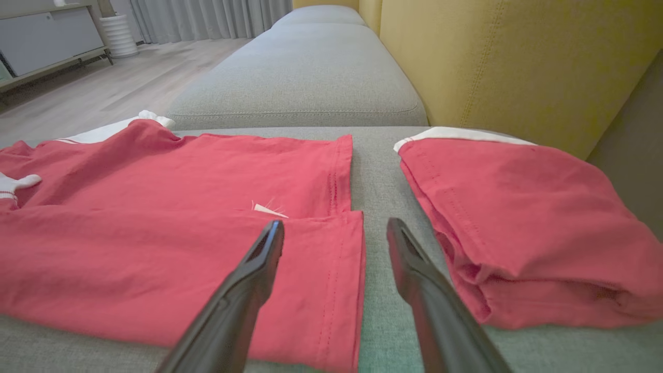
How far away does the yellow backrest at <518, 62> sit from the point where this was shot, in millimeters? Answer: 373
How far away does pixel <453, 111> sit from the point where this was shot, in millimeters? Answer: 462
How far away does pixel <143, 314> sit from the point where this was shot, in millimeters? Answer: 139
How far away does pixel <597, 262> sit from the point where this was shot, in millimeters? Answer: 136
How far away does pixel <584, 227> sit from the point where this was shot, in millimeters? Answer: 141
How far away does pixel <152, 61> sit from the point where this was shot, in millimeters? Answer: 2300
